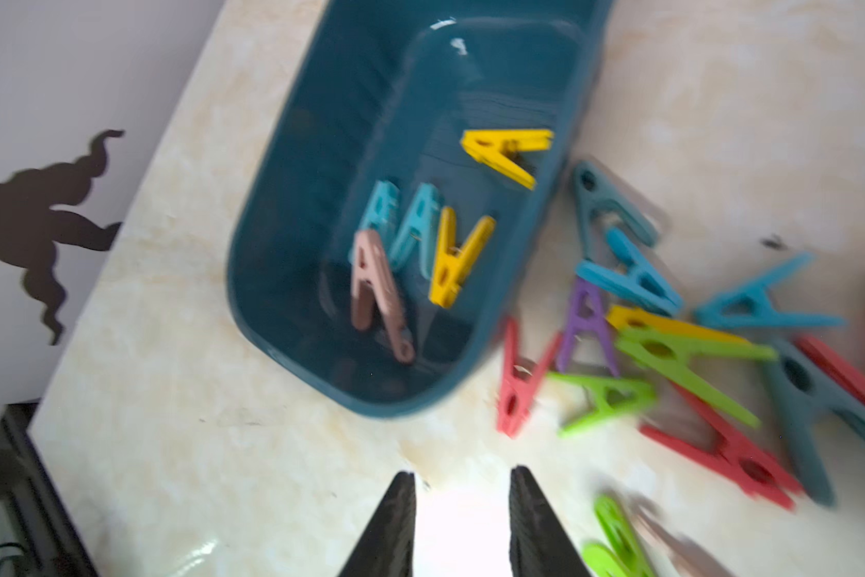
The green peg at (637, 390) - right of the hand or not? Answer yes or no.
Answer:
Yes.
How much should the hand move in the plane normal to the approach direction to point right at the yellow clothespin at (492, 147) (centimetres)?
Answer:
Right: 1.5 cm / up: 7.0 cm.
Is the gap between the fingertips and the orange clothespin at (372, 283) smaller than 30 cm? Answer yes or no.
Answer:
Yes.
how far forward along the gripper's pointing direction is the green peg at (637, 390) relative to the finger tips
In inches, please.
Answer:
Roughly 2.5 in.
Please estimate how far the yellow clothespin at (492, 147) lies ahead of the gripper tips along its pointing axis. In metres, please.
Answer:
Roughly 0.155 m.
